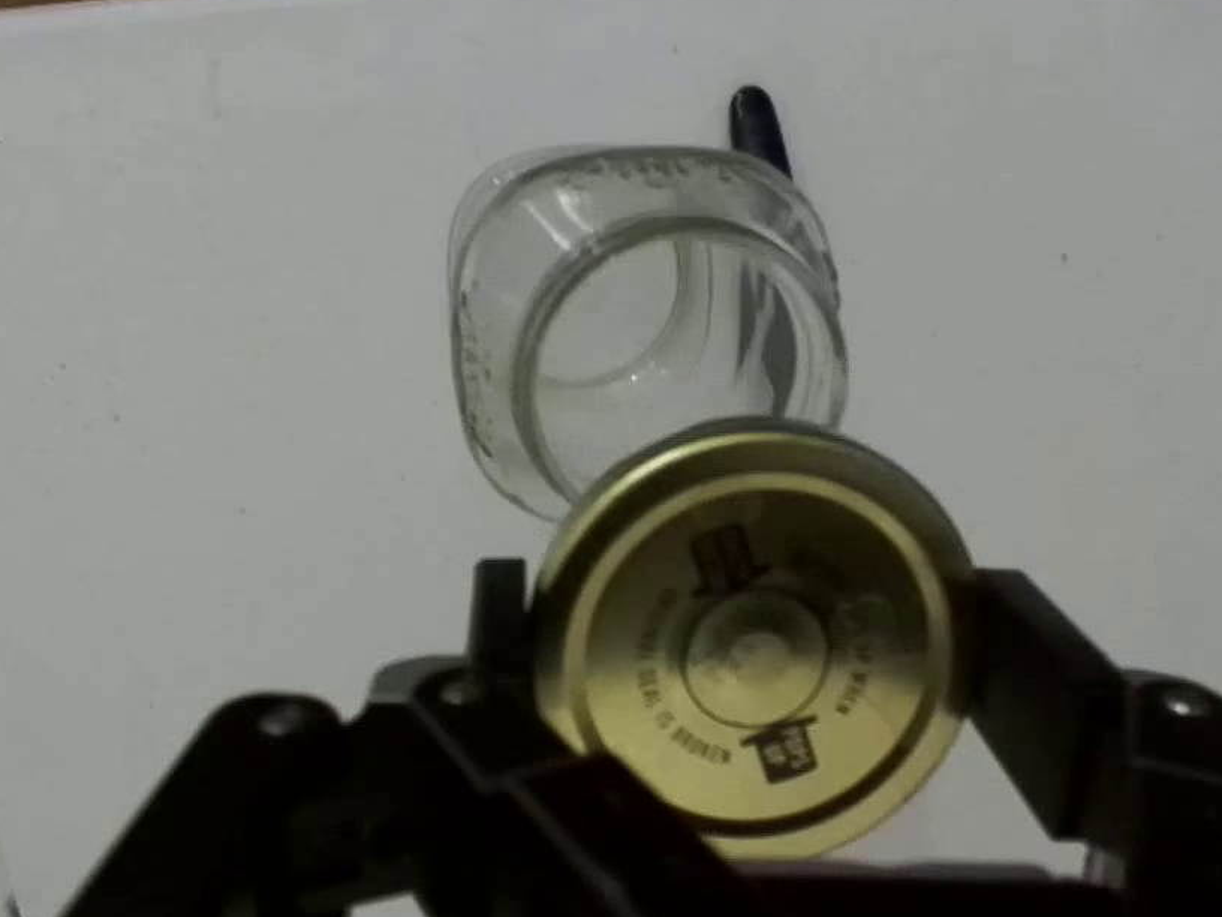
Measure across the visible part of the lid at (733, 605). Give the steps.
Actual size ≈ 6.4 cm
Edges: (583, 498), (944, 755)
Size in pixels = √((944 − 583)² + (755 − 498)²) = 443 px
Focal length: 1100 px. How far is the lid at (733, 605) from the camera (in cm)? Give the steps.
Distance = focal length × actual size / size in pixels = 1100 × 6.4 / 443 = 15.9 cm
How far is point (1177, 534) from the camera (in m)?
0.406
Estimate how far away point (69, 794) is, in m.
0.402
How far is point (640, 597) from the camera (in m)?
0.152
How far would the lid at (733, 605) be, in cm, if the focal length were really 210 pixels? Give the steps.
Distance = focal length × actual size / size in pixels = 210 × 6.4 / 443 = 3.0 cm
